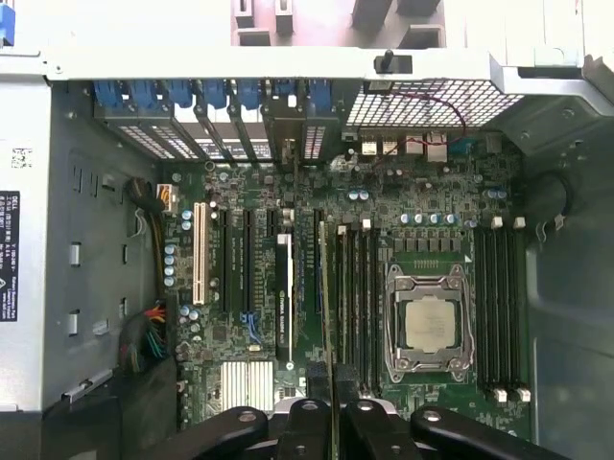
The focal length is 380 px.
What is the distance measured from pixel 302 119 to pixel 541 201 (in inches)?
8.77

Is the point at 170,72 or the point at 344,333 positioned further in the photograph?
the point at 344,333

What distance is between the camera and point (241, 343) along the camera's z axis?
329mm

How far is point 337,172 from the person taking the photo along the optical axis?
340 mm

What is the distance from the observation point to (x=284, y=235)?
27.4 centimetres

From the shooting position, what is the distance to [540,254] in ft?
1.068

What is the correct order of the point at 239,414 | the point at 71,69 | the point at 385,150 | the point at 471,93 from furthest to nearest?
the point at 385,150, the point at 471,93, the point at 71,69, the point at 239,414

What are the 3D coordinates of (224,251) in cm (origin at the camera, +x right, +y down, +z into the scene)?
(-6.9, 1.4, 32.6)

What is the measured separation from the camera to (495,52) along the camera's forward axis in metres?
0.369

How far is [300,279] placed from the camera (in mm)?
333

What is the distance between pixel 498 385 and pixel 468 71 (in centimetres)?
26.4

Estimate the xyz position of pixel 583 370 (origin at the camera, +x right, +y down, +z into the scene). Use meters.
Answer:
(0.203, 0.099, 0.274)

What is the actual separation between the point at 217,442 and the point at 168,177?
28.0 centimetres

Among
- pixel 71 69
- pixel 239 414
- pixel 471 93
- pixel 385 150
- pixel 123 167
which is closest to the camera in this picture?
pixel 239 414

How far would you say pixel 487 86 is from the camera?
0.760 ft

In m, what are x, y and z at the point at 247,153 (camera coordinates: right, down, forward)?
(-0.048, -0.068, 0.315)

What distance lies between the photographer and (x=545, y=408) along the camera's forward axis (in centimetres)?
31.6

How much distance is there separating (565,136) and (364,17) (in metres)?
0.209

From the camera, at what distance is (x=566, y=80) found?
0.688ft

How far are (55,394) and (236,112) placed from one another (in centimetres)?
18.3

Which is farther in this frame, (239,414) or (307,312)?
(307,312)

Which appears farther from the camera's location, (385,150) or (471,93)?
(385,150)

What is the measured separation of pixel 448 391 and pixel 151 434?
24.2 centimetres
